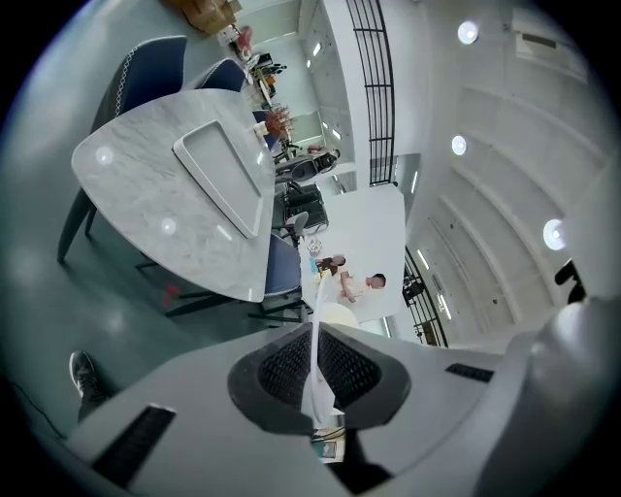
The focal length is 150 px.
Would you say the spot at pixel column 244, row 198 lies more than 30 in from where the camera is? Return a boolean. false
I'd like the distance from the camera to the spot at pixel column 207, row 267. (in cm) about 30.7 cm
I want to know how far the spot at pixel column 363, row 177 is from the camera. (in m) about 4.371 m
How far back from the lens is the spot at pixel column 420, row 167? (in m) about 3.996 m
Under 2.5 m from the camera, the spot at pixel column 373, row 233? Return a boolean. false
